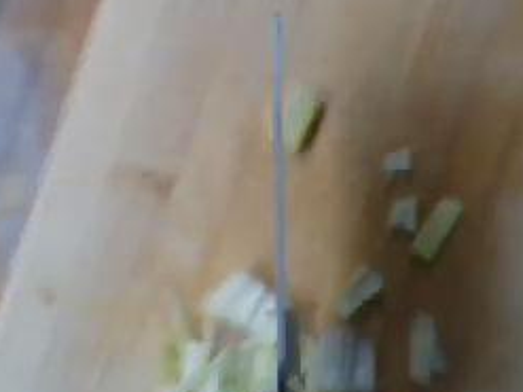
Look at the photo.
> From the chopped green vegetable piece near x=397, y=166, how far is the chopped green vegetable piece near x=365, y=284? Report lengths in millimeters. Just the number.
40
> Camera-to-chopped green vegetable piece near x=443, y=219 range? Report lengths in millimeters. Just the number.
308
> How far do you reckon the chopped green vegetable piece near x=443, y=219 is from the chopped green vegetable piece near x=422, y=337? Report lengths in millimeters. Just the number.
40
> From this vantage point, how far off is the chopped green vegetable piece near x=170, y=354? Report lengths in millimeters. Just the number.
305
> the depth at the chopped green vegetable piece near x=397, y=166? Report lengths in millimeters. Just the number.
305
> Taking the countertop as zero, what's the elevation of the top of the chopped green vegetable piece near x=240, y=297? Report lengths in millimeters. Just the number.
18
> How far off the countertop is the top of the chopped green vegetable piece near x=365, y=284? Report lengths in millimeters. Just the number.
18
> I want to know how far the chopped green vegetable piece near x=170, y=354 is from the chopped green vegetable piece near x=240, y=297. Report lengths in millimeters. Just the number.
29
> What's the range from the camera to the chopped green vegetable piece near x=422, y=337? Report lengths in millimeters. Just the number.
312
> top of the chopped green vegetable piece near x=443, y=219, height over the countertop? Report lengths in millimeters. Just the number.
18
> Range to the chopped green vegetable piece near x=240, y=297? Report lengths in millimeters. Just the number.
305
